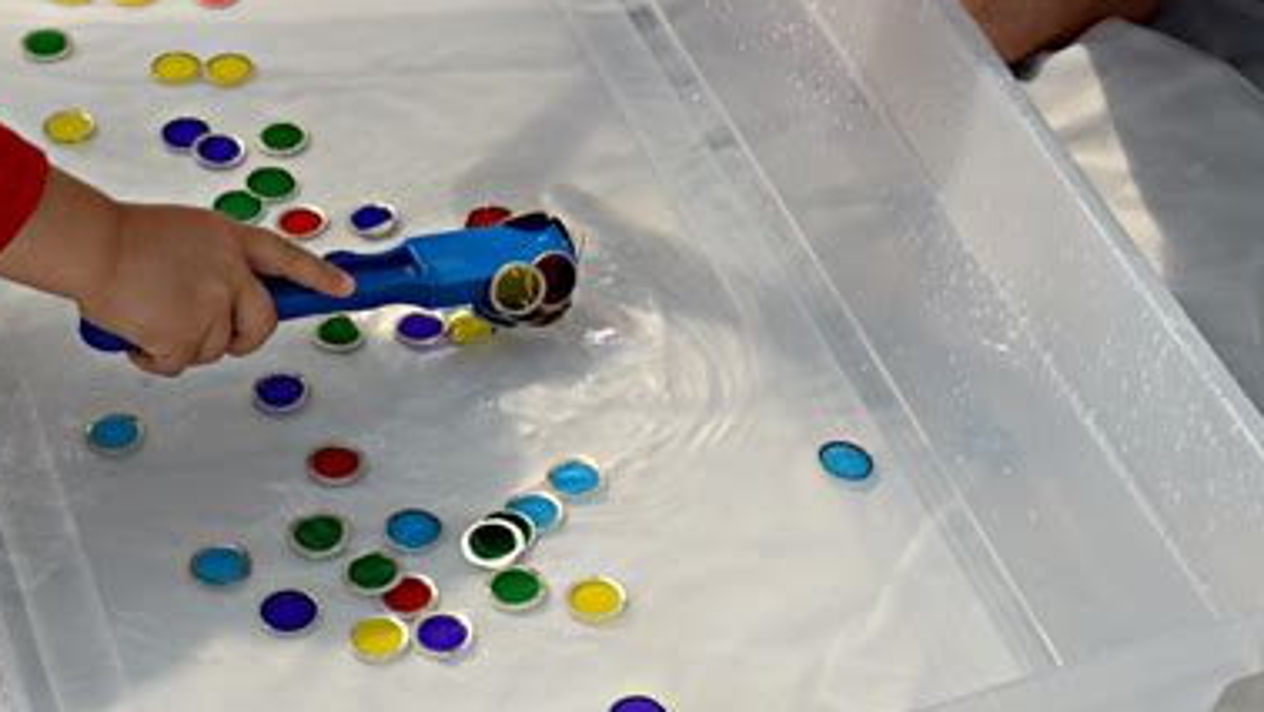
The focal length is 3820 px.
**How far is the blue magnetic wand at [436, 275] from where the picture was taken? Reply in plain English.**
The distance from the camera to the blue magnetic wand at [436, 275] is 4.5ft.

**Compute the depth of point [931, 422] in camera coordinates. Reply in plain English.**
The picture puts point [931, 422] at a depth of 4.6ft.

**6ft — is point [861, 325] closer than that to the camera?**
yes

